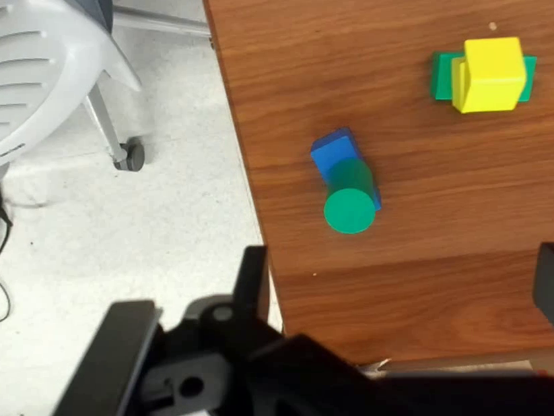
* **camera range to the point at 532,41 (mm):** 313
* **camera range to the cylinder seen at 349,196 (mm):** 277
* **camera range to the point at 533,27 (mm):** 310
